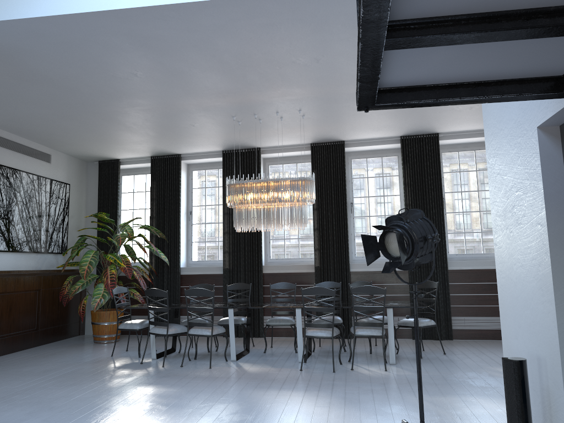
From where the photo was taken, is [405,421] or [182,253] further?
[182,253]

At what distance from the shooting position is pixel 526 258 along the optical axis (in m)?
2.83

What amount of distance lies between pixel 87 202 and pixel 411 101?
28.3 ft

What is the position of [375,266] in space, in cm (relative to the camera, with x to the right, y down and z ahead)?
(155, 124, 806)

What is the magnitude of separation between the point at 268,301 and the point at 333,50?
4.90 metres

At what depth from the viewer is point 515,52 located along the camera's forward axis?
1836mm

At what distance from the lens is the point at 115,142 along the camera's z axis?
8184mm

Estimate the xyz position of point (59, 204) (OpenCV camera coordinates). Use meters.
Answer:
(-3.93, 0.21, 8.63)

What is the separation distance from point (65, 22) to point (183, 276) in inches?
218

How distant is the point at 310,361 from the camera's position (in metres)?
6.19

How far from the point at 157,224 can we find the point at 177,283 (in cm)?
116

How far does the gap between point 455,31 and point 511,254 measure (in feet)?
6.47

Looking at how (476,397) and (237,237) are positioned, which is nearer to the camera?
(476,397)

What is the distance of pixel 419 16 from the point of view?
5.10 feet

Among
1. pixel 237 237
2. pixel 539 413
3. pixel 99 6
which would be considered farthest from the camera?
pixel 237 237

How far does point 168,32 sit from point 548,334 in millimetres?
3750

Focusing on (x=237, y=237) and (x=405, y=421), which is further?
(x=237, y=237)

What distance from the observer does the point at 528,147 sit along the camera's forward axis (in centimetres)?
272

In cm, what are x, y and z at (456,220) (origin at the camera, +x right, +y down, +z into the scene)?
(293, 47, 821)

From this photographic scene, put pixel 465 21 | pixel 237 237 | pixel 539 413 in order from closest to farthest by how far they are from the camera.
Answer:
pixel 465 21 < pixel 539 413 < pixel 237 237

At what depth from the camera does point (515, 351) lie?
10.1 ft

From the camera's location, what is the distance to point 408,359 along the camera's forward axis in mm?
6164

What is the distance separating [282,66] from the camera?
205 inches
